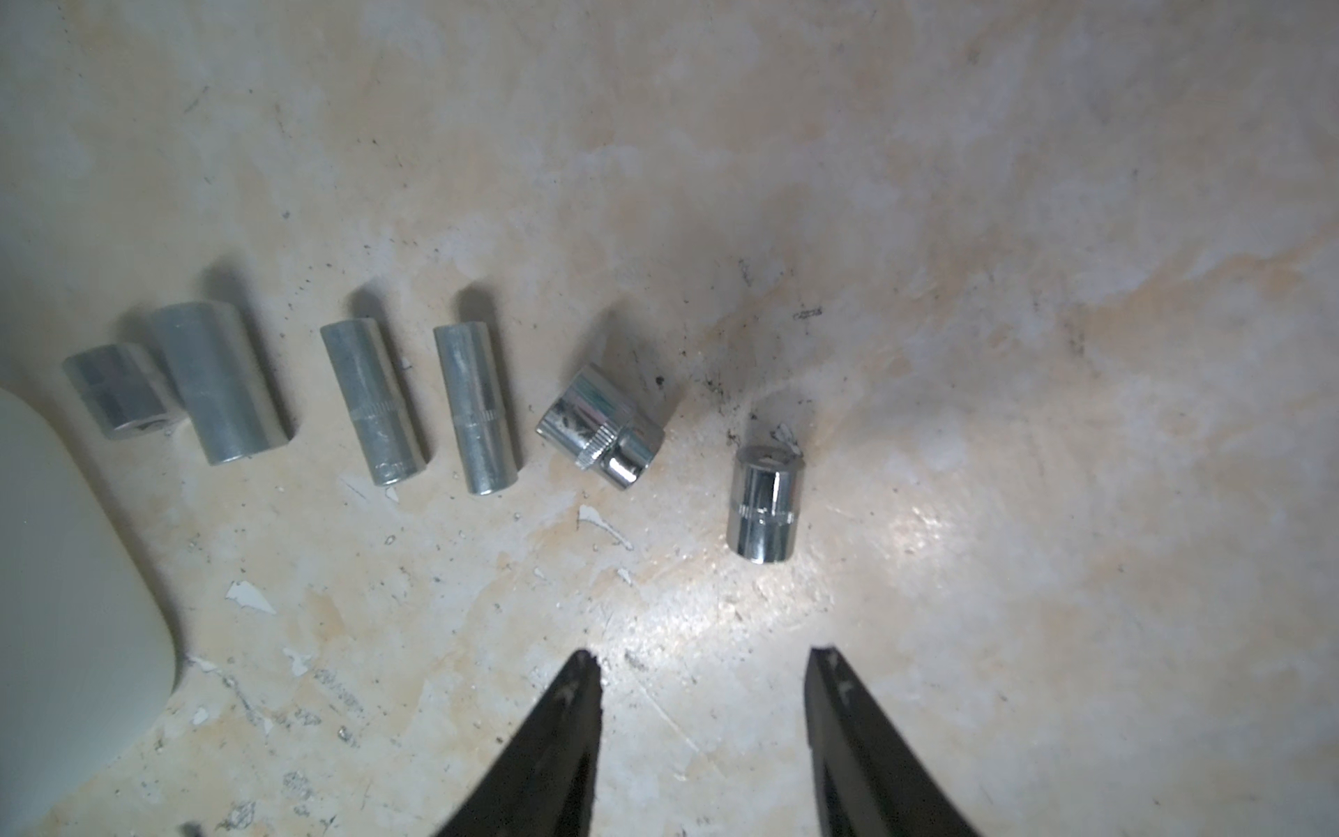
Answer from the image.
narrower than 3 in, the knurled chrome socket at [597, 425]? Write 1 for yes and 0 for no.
1
